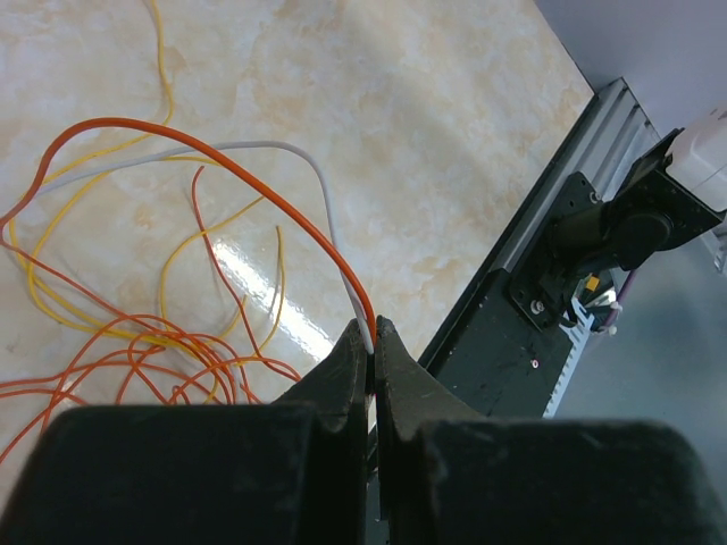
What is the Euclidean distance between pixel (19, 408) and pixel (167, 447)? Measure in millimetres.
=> roughly 254 mm
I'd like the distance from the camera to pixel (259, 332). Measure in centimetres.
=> roughly 29.0 cm
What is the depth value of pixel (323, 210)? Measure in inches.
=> roughly 13.1 in
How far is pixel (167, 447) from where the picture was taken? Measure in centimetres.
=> roughly 3.2 cm
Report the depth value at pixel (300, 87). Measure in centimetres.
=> roughly 34.1 cm
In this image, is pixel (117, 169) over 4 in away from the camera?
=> yes
